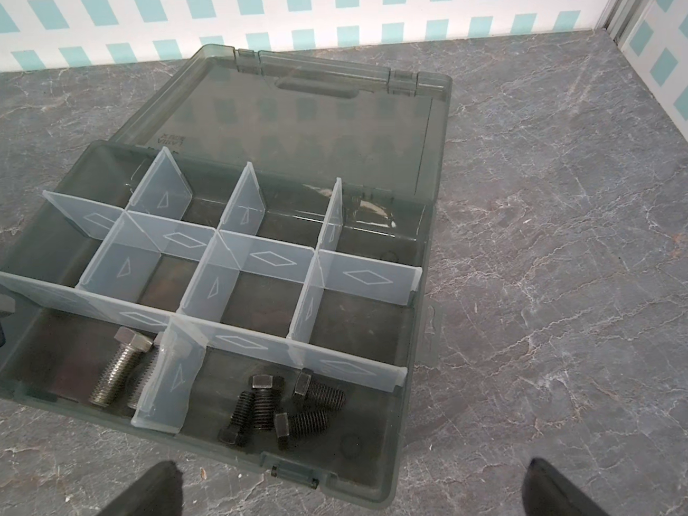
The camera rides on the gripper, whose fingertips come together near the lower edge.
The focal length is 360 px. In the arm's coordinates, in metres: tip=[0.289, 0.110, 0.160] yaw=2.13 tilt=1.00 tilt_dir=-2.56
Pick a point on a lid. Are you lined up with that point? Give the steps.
Lid: pixel (320, 119)
Where the gripper would land if lowered vertically: (356, 497)
Offset right in the picture ~ -0.035 m
Offset up in the picture ~ 0.334 m
Picture right, in the arm's axes = (cos(yaw), sin(yaw)) = (cos(2.13), sin(2.13)) = (-0.531, 0.848)
Picture up, in the arm's axes = (-sin(yaw), cos(yaw)) = (-0.848, -0.531)
Move = offset right * picture right + offset up * picture up = -0.035 * (-0.531, 0.848) + 0.334 * (-0.848, -0.531) = (-0.265, -0.207) m
New position = tip + move = (0.289, 0.110) + (-0.265, -0.207) = (0.024, -0.097) m
Length of the move = sqrt((-0.265)**2 + (-0.207)**2) = 0.336 m
Lined up (within 0.02 m)? 0.336 >= 0.02, so no
